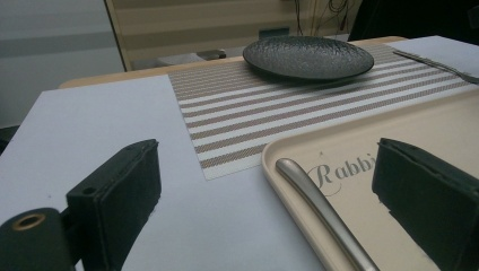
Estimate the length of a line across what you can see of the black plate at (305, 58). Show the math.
Actual size: about 20.2 cm
Edges: (243, 53), (372, 62)
Size in the image = sqrt((372 - 243)^2 + (62 - 53)^2) = 129 px
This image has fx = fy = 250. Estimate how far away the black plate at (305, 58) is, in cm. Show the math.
Distance = focal length * actual size / size in the image = 250 * 20.2 / 129 = 39.1 cm
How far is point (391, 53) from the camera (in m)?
0.47
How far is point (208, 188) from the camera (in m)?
0.20
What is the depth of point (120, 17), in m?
1.19
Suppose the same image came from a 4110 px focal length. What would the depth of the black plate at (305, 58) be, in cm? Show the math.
Distance = focal length * actual size / size in the image = 4110 * 20.2 / 129 = 643.6 cm
